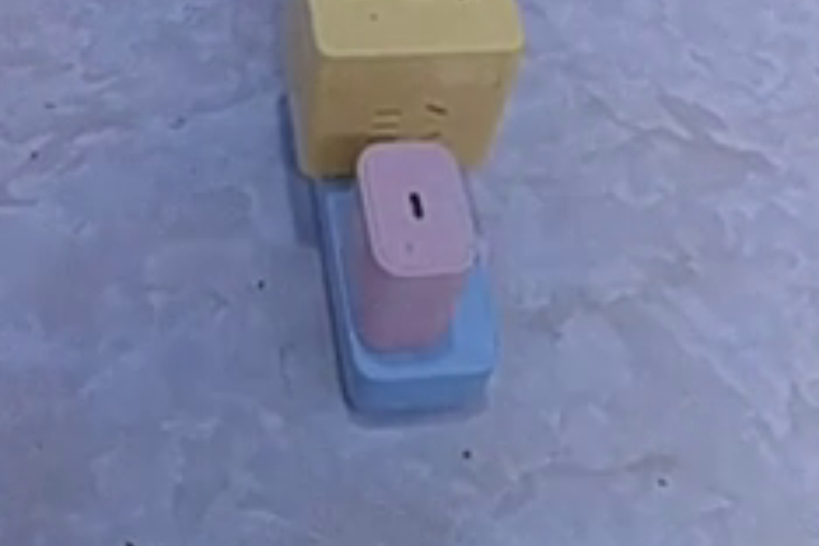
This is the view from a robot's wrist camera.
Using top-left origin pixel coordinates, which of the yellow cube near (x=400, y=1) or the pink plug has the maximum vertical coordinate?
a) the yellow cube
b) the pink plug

b)

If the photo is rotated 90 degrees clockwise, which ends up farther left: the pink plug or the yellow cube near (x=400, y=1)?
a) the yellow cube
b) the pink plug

b)

